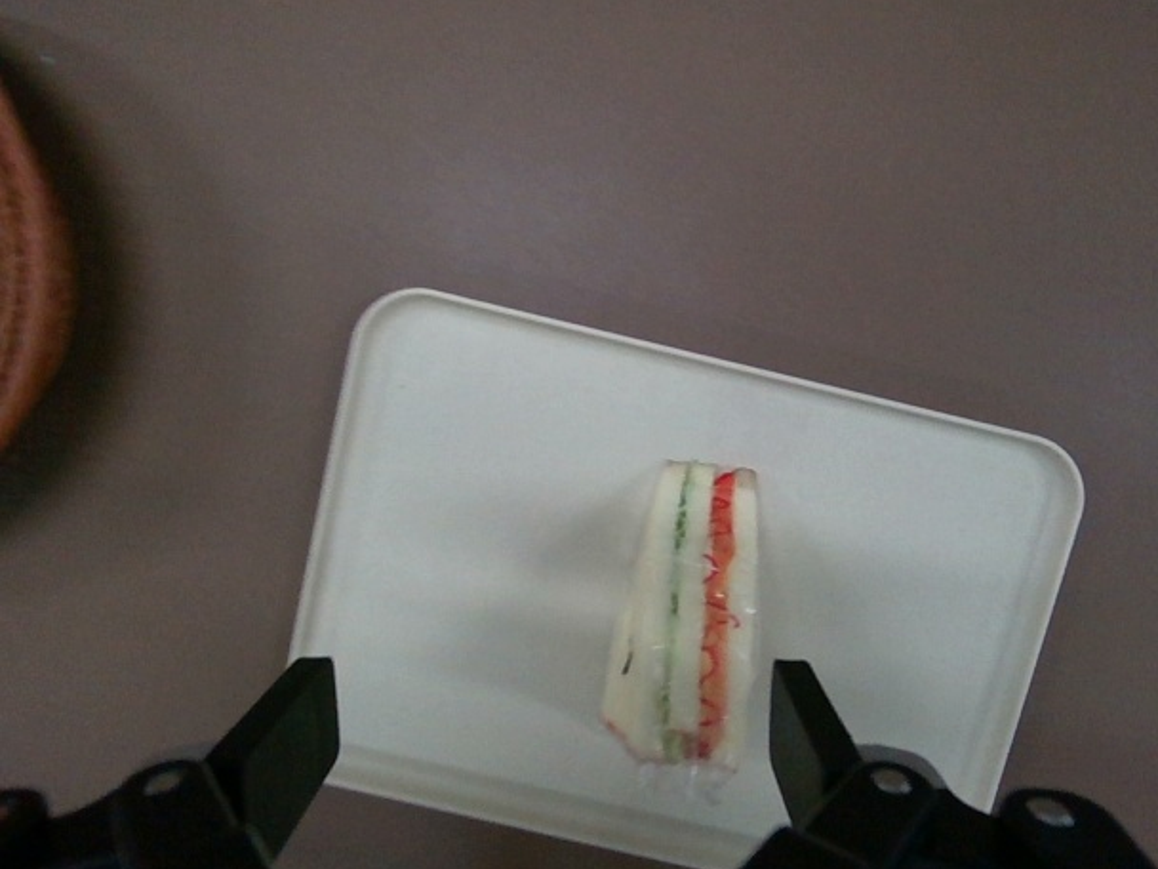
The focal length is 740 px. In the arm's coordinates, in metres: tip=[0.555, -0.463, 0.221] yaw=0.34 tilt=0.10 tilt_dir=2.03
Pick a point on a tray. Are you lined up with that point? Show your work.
Tray: at (479, 538)
Where the gripper would land: (593, 508)
Gap right in the image: about -0.060 m
Gap up in the image: about -0.016 m
Image right, in the arm's axes = (cos(yaw), sin(yaw)) = (cos(0.34), sin(0.34)) = (0.943, 0.333)
Image up, in the arm's axes = (-sin(yaw), cos(yaw)) = (-0.333, 0.943)
Move = gap right * image right + gap up * image up = -0.060 * (0.943, 0.333) + (-0.016) * (-0.333, 0.943) = (-0.051, -0.035) m
Goal = tip + move = (0.555, -0.463) + (-0.051, -0.035) = (0.504, -0.498) m
Distance to move = sqrt((-0.051)^2 + (-0.035)^2) = 0.062 m
Lined up (within 0.02 m)? 0.062 >= 0.02, so no
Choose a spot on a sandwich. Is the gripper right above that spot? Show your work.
Sandwich: at (688, 633)
Where the gripper would land: (593, 508)
Gap right in the image: about 0.043 m
Gap up in the image: about -0.049 m
Image right, in the arm's axes = (cos(yaw), sin(yaw)) = (cos(0.34), sin(0.34)) = (0.943, 0.333)
Image up, in the arm's axes = (-sin(yaw), cos(yaw)) = (-0.333, 0.943)
Move = gap right * image right + gap up * image up = 0.043 * (0.943, 0.333) + (-0.049) * (-0.333, 0.943) = (0.057, -0.032) m
Goal = tip + move = (0.555, -0.463) + (0.057, -0.032) = (0.612, -0.495) m
Distance to move = sqrt(0.057^2 + (-0.032)^2) = 0.065 m
Lined up (within 0.02 m)? 0.065 >= 0.02, so no
